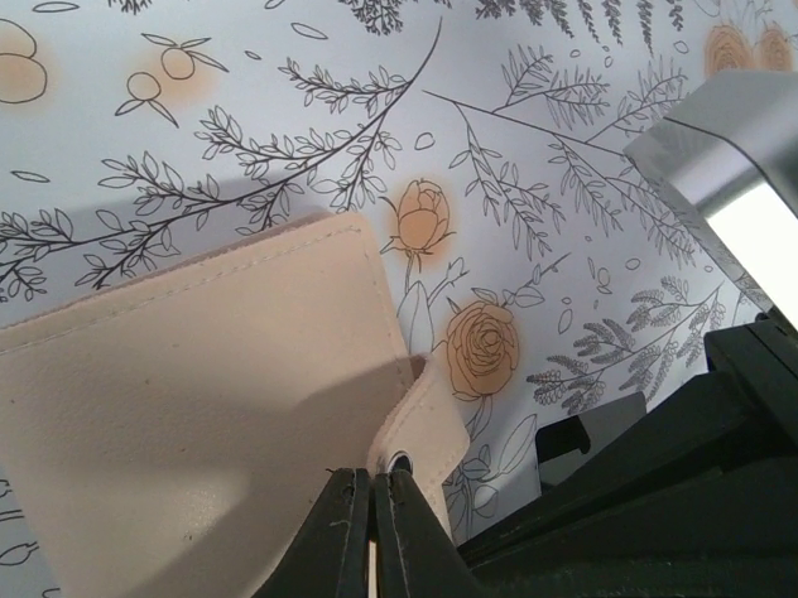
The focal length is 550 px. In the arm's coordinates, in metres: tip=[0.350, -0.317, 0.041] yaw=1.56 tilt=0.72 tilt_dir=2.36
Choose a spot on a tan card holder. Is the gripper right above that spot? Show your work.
Tan card holder: at (177, 398)
Where the gripper would land: (300, 462)
Offset right in the picture ≈ -0.030 m
Offset up in the picture ≈ 0.018 m
Picture right, in the arm's axes = (cos(yaw), sin(yaw)) = (cos(1.56), sin(1.56)) = (0.011, 1.000)
Picture up, in the arm's axes = (-sin(yaw), cos(yaw)) = (-1.000, 0.011)
Move = offset right * picture right + offset up * picture up = -0.030 * (0.011, 1.000) + 0.018 * (-1.000, 0.011) = (-0.018, -0.030) m
Target = tip + move = (0.350, -0.317) + (-0.018, -0.030) = (0.332, -0.347) m
Length of the move = sqrt((-0.018)^2 + (-0.030)^2) = 0.035 m
Lined up (within 0.02 m)? 0.035 >= 0.02, so no
